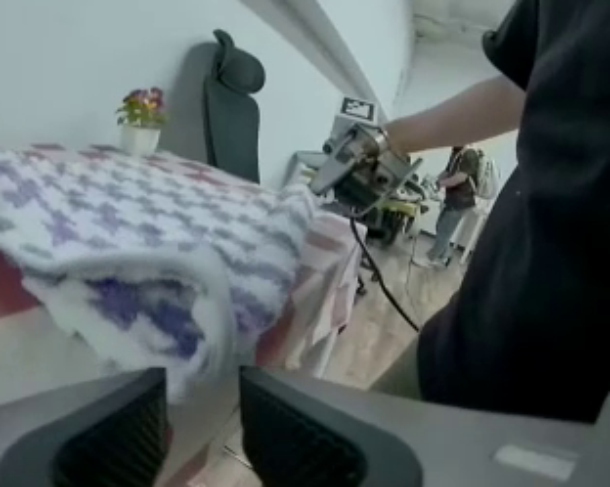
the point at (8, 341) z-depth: 9.1 centimeters.
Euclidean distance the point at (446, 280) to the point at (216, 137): 302.2 centimeters.
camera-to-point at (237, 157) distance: 95.6 centimeters.
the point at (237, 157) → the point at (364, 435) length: 97.8 centimeters.
